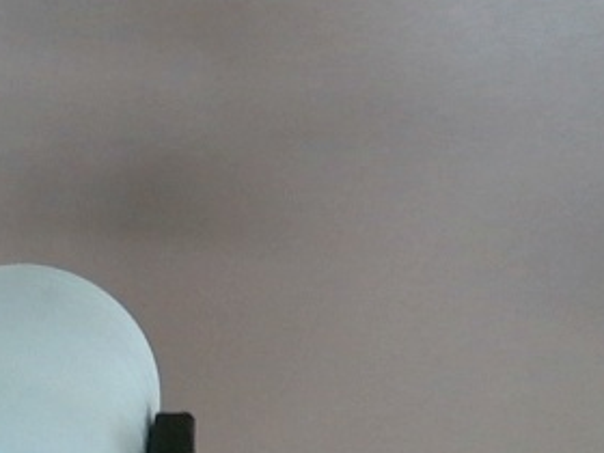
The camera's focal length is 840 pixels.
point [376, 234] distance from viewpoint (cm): 38.5
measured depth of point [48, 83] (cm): 37.8
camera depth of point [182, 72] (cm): 37.2
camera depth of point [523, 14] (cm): 35.5
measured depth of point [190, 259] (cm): 39.5
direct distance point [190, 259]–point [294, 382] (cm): 7.7
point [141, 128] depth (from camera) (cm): 38.0
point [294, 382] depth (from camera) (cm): 40.7
